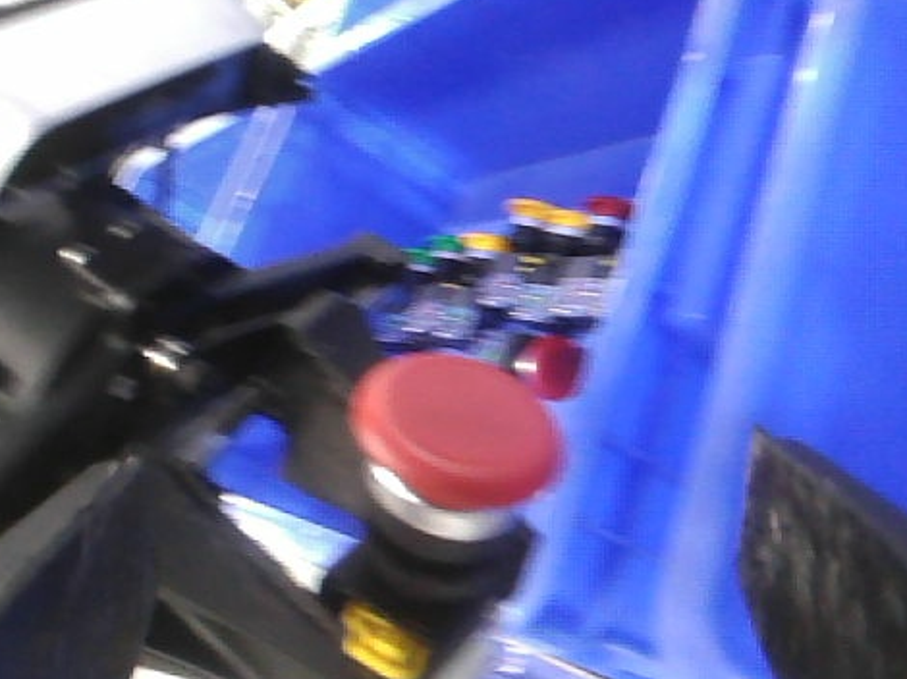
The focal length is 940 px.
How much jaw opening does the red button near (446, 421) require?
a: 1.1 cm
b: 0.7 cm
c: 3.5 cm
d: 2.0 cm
c
